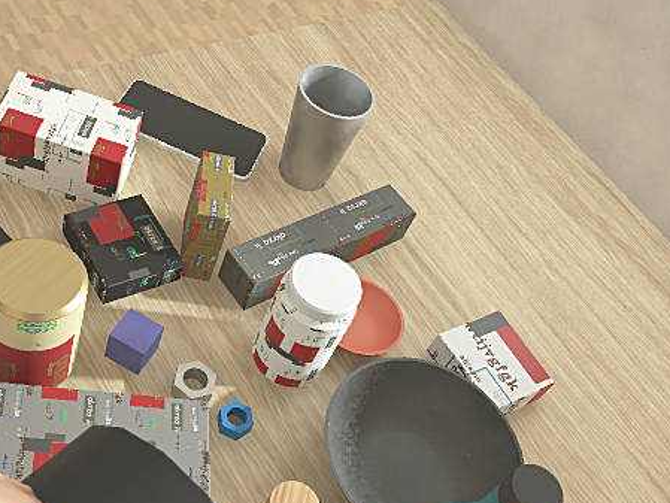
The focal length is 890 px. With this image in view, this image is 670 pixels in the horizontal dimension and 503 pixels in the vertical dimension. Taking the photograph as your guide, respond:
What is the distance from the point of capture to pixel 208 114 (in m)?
0.921

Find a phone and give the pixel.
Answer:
(193,129)

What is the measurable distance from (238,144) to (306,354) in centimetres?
28.5

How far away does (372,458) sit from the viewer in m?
0.732

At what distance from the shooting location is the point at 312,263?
27.42 inches

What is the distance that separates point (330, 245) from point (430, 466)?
0.214 metres

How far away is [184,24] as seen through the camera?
7.746 feet

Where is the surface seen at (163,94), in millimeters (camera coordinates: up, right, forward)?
(162, -178, 918)

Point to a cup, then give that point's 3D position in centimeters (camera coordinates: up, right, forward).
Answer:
(320, 129), at (11.4, -1.5, 83.4)

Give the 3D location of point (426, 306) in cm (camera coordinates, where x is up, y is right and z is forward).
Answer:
(-5.3, 8.6, 86.1)

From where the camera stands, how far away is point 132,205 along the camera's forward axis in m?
0.790

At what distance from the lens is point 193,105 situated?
922mm

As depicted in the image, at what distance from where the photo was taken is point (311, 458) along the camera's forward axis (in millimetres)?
718

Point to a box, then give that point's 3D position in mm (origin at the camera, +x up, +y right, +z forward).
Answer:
(208, 215), at (30, -105, 729)

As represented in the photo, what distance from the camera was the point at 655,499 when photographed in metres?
0.806
